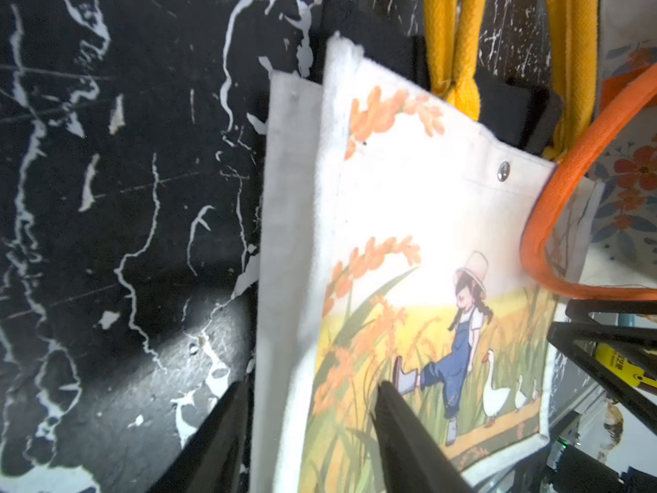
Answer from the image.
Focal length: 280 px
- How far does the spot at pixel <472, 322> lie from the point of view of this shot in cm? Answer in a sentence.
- It's about 20.0 cm away.
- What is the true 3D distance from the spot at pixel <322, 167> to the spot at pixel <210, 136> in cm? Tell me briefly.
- Looks like 4.8 cm.
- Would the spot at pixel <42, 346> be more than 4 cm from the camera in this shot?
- Yes
